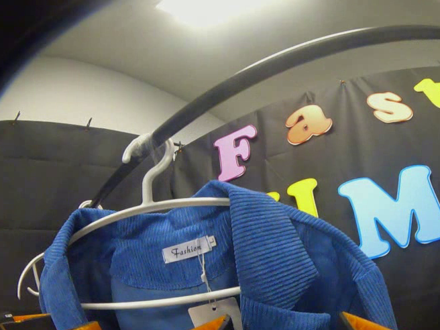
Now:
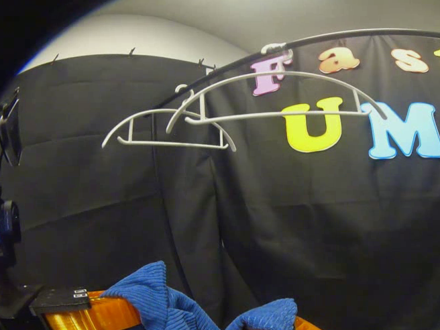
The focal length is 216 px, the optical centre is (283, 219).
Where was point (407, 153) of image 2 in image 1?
[404, 243]
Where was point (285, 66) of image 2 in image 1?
[250, 140]
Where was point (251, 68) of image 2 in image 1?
[215, 146]
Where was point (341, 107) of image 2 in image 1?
[316, 192]
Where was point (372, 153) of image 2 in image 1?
[360, 251]
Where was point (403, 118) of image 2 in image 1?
[393, 195]
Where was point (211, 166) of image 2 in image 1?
hidden
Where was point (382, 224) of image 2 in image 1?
out of view
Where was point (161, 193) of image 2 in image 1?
hidden
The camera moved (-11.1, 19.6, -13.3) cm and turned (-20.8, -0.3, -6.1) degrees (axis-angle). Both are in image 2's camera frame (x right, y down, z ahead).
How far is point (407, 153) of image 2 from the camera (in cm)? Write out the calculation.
Match in image 1: (404, 243)
Lens distortion: too large to triangulate
Depth by eye ≈ 70.5 cm
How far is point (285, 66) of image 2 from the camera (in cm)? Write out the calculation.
Match in image 1: (250, 140)
Lens distortion: too large to triangulate
Depth by eye ≈ 94.7 cm
